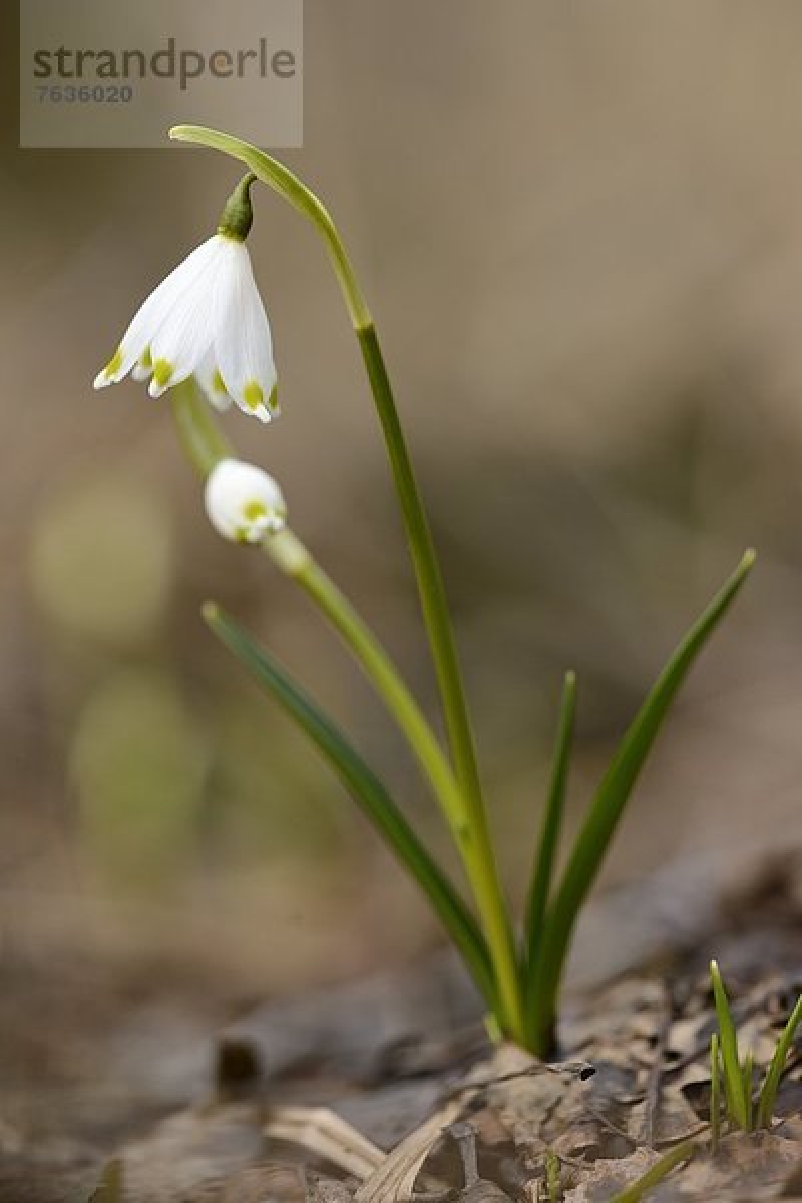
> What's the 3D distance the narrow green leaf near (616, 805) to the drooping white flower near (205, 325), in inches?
2.9 in.
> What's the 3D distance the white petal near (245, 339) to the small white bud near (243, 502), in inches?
0.8 in.
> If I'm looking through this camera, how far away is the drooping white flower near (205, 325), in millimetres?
233 mm.
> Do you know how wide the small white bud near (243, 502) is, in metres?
0.009 m.
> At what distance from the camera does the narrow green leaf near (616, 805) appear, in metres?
0.249 m.
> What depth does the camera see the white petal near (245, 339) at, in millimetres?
236 mm.
